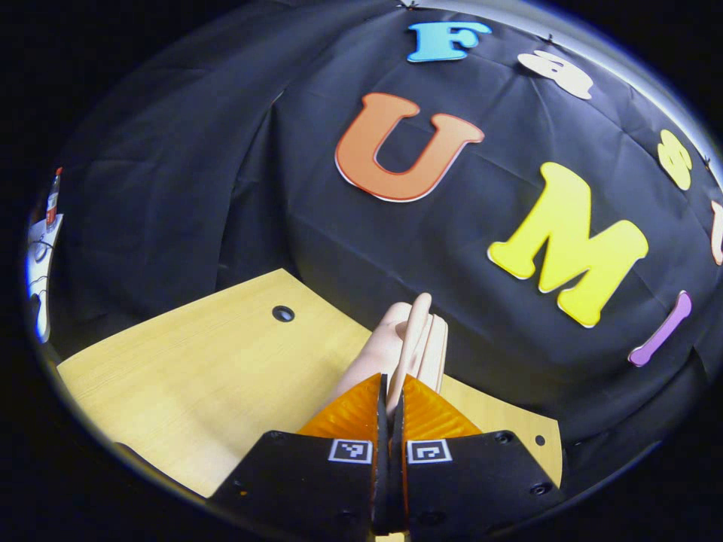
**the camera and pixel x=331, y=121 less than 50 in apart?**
yes

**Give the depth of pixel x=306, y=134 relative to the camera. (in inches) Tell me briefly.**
The depth of pixel x=306, y=134 is 19.8 in.

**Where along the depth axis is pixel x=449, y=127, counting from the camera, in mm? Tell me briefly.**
From the lens, pixel x=449, y=127 is about 385 mm away.

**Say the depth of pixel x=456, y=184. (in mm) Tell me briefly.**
Seen from the camera, pixel x=456, y=184 lies at a depth of 415 mm.

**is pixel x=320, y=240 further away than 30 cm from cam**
yes

